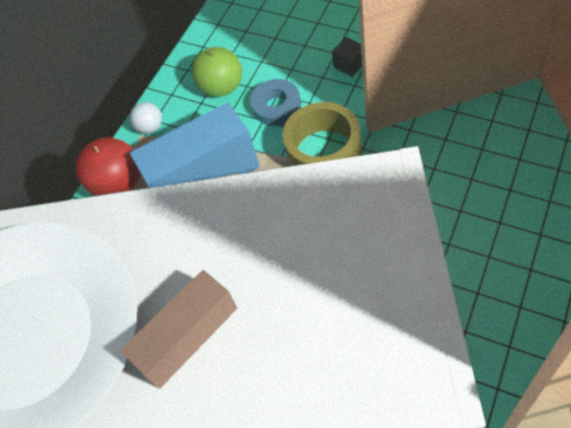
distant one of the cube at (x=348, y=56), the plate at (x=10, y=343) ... The cube
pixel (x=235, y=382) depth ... 19.5 inches
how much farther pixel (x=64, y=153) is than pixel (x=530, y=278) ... 17.2 inches
